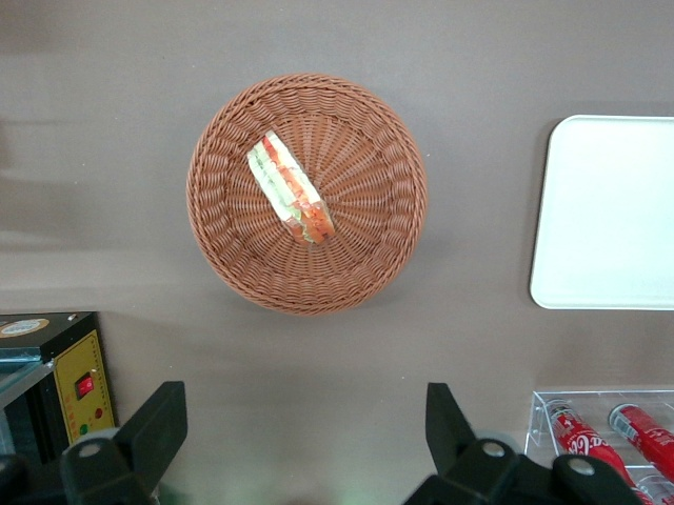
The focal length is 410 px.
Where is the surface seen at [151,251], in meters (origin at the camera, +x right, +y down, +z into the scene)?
(-0.262, -0.008, 0.565)

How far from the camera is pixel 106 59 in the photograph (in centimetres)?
50.6

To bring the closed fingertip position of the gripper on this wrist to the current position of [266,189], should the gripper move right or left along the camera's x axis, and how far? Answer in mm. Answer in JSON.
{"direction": "left", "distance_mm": 69}

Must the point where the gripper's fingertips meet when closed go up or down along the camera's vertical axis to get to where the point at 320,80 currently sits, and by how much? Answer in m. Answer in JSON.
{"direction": "up", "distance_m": 0.255}

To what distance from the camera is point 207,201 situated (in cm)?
50.9

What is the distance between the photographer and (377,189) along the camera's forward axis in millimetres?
535

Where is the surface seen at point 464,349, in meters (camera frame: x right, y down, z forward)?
(0.186, 0.136, 0.605)

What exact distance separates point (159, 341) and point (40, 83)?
37.0 cm

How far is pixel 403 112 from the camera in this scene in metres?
0.52

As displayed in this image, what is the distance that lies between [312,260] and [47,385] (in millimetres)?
348

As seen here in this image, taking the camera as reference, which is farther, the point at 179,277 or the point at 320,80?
the point at 179,277

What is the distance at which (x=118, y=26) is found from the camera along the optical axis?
0.50 meters

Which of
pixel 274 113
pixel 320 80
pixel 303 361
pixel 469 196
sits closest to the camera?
pixel 320 80

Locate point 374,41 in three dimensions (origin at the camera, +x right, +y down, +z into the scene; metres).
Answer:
(0.043, -0.269, 0.504)

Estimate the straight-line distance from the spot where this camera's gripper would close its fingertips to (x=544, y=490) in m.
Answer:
0.09

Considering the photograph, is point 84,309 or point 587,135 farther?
point 84,309

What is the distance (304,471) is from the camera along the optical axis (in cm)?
65.4

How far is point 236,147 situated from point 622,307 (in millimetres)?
586

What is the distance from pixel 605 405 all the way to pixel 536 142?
422 millimetres

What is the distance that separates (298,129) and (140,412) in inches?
17.60

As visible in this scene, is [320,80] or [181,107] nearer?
[320,80]

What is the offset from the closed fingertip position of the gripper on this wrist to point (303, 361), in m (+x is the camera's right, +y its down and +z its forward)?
(-0.042, 0.101, 0.443)

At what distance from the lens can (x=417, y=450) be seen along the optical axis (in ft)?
2.12

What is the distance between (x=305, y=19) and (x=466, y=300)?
0.43 metres

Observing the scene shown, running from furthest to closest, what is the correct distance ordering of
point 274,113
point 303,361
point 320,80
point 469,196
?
point 303,361 > point 469,196 > point 274,113 > point 320,80

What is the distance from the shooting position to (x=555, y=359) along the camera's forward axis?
2.003ft

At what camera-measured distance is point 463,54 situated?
1.667 ft
